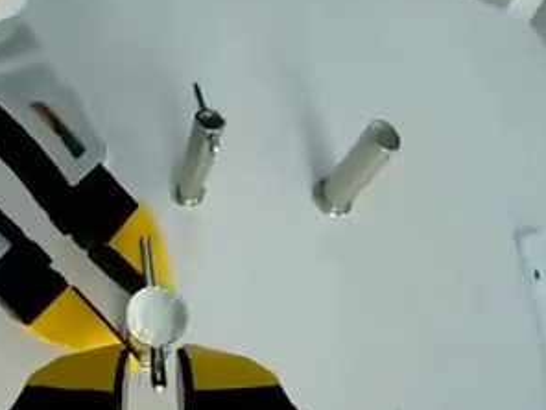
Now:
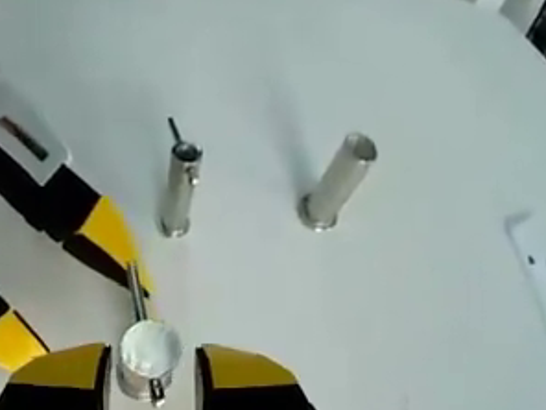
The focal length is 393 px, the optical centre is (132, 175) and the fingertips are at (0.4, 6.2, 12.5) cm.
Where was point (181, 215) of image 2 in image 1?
[197, 183]
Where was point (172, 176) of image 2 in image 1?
[192, 142]
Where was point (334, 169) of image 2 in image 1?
[354, 154]
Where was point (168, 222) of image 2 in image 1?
[183, 190]
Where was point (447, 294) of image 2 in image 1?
[450, 298]
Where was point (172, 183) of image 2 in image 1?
[191, 150]
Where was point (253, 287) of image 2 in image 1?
[263, 266]
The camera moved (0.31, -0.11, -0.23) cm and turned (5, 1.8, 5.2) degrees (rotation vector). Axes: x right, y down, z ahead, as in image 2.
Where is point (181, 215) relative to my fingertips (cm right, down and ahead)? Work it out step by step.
Same point in image 1: (197, 183)
Lens distortion: small
Without the rotation = (197, 183) rotated by (-5, -1.8, -5.2) degrees = (187, 212)
Parallax in x = 187 - 181 = 6 px, too small to triangulate
Estimated depth: about 19.7 cm
Right of the camera = (x - centre x) * depth / focal length = (181 - 132) * 19.7 / 393 = 2.5 cm
Down from the camera = (y - centre y) * depth / focal length = (215 - 175) * 19.7 / 393 = 2.0 cm
Offset = (right, down, depth) - fingertips = (2.5, 2.0, 19.7) - (0.4, 6.2, 12.5) = (2.1, -4.2, 7.2) cm
Between the fingers? no
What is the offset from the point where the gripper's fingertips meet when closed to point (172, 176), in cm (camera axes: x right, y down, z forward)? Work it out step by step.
Same point in image 1: (192, 142)
Lens distortion: small
Without the rotation = (192, 142) rotated by (-5, -1.8, -5.2) degrees = (178, 172)
Parallax in x = 178 - 172 = 6 px, too small to triangulate
Estimated depth: about 17.6 cm
Right of the camera = (x - centre x) * depth / focal length = (172 - 132) * 17.6 / 393 = 1.8 cm
Down from the camera = (y - centre y) * depth / focal length = (176 - 175) * 17.6 / 393 = 0.0 cm
Offset = (right, down, depth) - fingertips = (1.8, 0.0, 17.6) - (0.4, 6.2, 12.5) = (1.4, -6.2, 5.1) cm
Between the fingers? no
